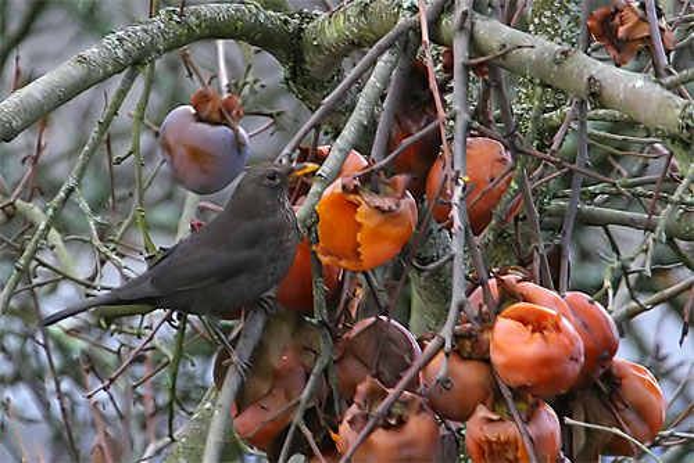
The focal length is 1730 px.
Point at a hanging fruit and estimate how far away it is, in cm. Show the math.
Pixel: (204, 142)
Opposite edges: (200, 193), (208, 88)
Size in pixels = √((208 - 200)² + (193 - 88)²) = 105 px
True size ≈ 8.7 cm
Depth = focal length × true size / size in pixels = 1730 × 8.7 / 105 = 143.3 cm
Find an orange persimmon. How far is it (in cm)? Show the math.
Pixel: (272, 405)
Opposite edges: (249, 442), (300, 362)
Size in pixels = √((300 - 249)² + (442 - 362)²) = 95 px
True size ≈ 6.4 cm
Depth = focal length × true size / size in pixels = 1730 × 6.4 / 95 = 116.5 cm
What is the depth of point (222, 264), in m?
1.471
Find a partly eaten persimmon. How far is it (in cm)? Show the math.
Pixel: (364, 223)
Opposite edges: (314, 248), (414, 200)
Size in pixels = √((414 - 314)² + (248 - 200)²) = 111 px
True size ≈ 7.0 cm
Depth = focal length × true size / size in pixels = 1730 × 7.0 / 111 = 109.1 cm
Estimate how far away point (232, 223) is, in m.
1.478
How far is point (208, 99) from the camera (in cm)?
143.5
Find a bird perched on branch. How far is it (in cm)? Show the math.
Pixel: (219, 252)
Opposite edges: (45, 325), (314, 169)
Size in pixels = √((314 - 45)² + (325 - 169)²) = 311 px
True size ≈ 26.3 cm
Depth = focal length × true size / size in pixels = 1730 × 26.3 / 311 = 146.3 cm
